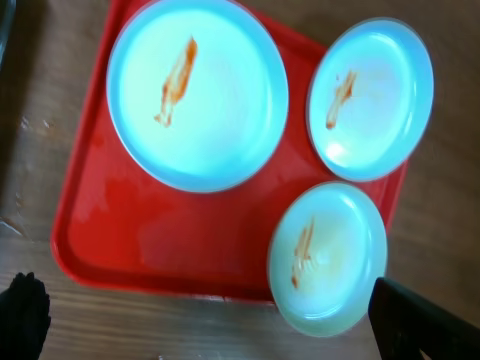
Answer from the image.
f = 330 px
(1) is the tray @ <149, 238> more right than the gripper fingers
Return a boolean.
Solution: false
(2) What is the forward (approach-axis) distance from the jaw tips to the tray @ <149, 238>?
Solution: 198 millimeters along the approach axis.
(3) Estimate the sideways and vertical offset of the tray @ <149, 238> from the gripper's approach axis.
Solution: It's 59 millimeters left and 124 millimeters down in the gripper's frame.
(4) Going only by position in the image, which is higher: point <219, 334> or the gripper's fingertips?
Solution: In the image, the gripper's fingertips appear higher than point <219, 334>.
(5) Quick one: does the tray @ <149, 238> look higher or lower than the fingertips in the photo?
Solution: In the photo, the tray @ <149, 238> appears higher than the fingertips.
